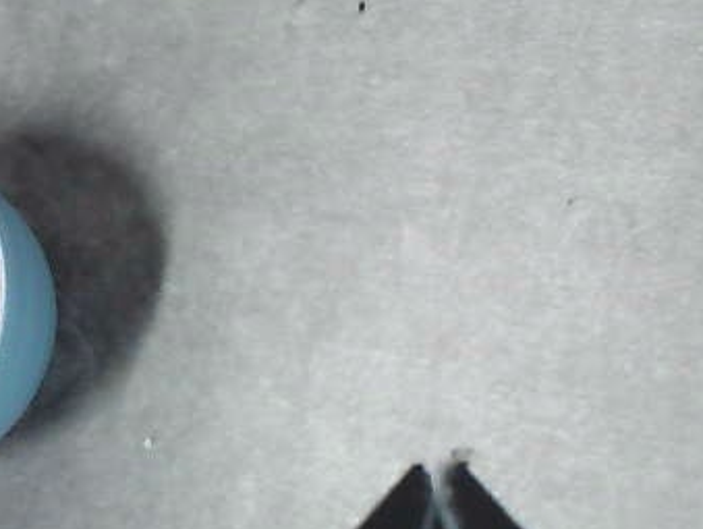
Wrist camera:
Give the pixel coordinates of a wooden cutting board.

I don't see any wooden cutting board in this image.

Locate the tabletop with one point.

695,185

